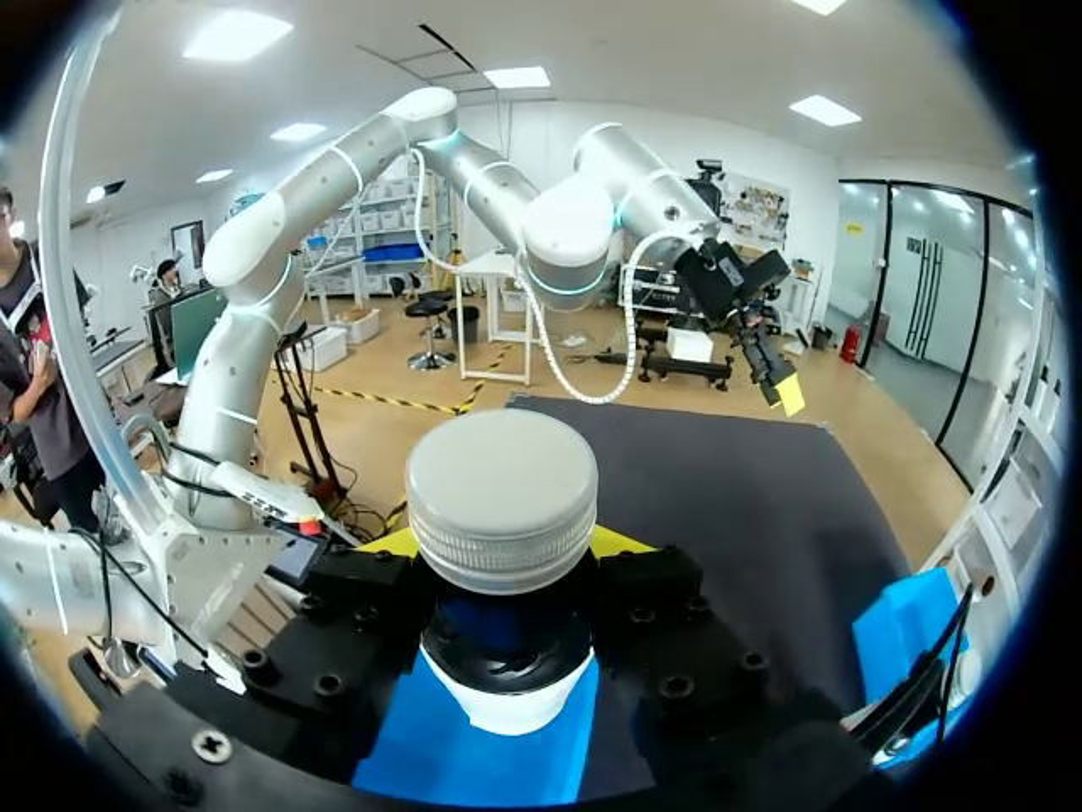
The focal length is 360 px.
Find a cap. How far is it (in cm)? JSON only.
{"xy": [501, 482], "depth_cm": 7.5}
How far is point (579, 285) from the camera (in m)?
0.404
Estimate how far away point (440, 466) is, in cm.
7.9
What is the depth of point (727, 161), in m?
2.997
